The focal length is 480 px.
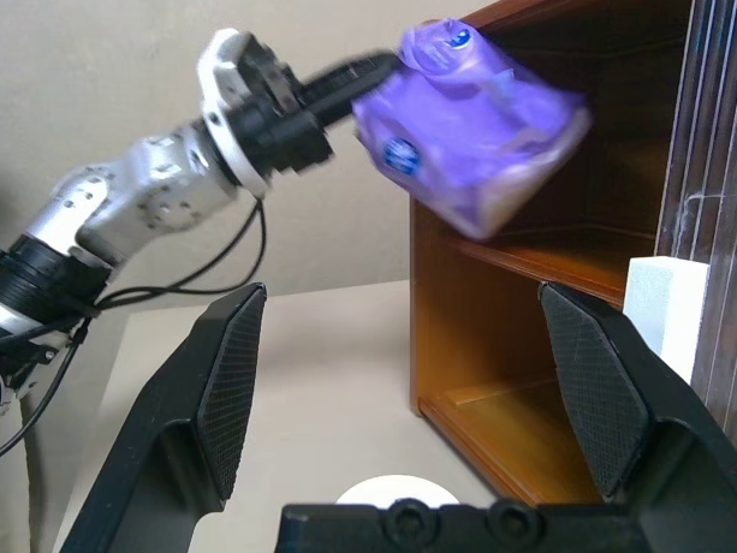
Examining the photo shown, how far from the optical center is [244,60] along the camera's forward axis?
0.917ft

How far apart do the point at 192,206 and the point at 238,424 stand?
23.3cm

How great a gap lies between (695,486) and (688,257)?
0.123 m

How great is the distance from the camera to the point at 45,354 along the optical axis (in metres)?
0.287

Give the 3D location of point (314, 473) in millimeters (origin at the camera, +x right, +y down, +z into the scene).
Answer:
(-39, 141, 340)

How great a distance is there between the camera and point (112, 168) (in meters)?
0.289

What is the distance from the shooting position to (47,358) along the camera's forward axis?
11.39 inches

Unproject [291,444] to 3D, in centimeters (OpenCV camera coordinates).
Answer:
(-6.0, 13.0, 36.9)

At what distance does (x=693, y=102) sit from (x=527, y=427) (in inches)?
10.05

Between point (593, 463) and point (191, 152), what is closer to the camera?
point (593, 463)

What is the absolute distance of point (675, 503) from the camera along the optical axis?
0.226ft

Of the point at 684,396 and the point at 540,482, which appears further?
the point at 540,482

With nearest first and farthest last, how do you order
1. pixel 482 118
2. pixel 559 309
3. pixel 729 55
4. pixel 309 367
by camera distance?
pixel 559 309, pixel 729 55, pixel 482 118, pixel 309 367

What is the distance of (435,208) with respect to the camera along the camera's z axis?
27.4cm

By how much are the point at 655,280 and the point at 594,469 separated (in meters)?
0.101

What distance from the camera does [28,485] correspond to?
2.704ft

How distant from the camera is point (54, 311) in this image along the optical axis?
0.282m

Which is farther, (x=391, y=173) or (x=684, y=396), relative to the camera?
(x=391, y=173)

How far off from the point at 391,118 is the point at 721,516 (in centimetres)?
22.7

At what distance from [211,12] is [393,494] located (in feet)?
2.510

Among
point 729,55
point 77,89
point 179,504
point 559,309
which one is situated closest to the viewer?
point 179,504

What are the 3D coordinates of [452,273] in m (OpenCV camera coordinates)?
(0.062, -0.002, 0.352)

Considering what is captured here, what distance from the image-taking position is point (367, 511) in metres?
0.062
